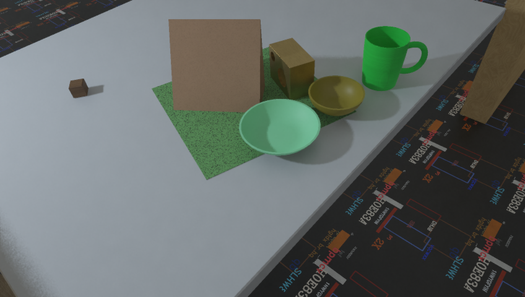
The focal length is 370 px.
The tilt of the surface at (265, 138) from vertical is 90 degrees.
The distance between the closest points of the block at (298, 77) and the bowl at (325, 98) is 0.5 cm.
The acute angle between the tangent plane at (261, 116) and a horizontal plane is 41 degrees.
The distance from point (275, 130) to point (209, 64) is 15.8 cm.
